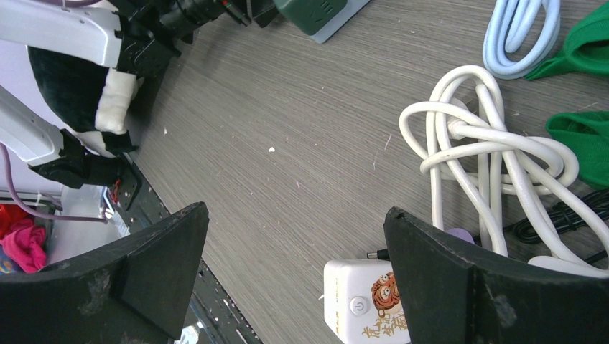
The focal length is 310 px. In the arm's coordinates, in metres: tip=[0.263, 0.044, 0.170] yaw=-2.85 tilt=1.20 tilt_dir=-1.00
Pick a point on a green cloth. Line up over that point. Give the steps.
Green cloth: pixel (582, 56)
Going straight down, the gripper lands at: (402, 230)
Gap right in the image: about 0.133 m
Gap up in the image: about 0.094 m
Image right, in the arm's axes = (cos(yaw), sin(yaw)) = (cos(-2.85), sin(-2.85)) = (-0.958, -0.287)
Image up, in the arm's axes = (-sin(yaw), cos(yaw)) = (0.287, -0.958)
Move = gap right * image right + gap up * image up = 0.133 * (-0.958, -0.287) + 0.094 * (0.287, -0.958) = (-0.100, -0.128) m
Goal = tip + move = (0.263, 0.044) + (-0.100, -0.128) = (0.163, -0.084) m
Length of the move = sqrt((-0.100)^2 + (-0.128)^2) = 0.162 m
Lined up before the move (within 0.02 m)? 0.162 >= 0.02, so no
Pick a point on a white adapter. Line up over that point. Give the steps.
White adapter: pixel (364, 318)
Going straight down, the gripper lands at: (402, 230)
Gap right in the image: about -0.011 m
Gap up in the image: about -0.065 m
Image right, in the arm's axes = (cos(yaw), sin(yaw)) = (cos(-2.85), sin(-2.85)) = (-0.958, -0.287)
Image up, in the arm's axes = (-sin(yaw), cos(yaw)) = (0.287, -0.958)
Move = gap right * image right + gap up * image up = -0.011 * (-0.958, -0.287) + (-0.065) * (0.287, -0.958) = (-0.008, 0.065) m
Goal = tip + move = (0.263, 0.044) + (-0.008, 0.065) = (0.255, 0.109) m
Length of the move = sqrt((-0.008)^2 + 0.065^2) = 0.065 m
Lined up before the move (within 0.02 m)? 0.065 >= 0.02, so no
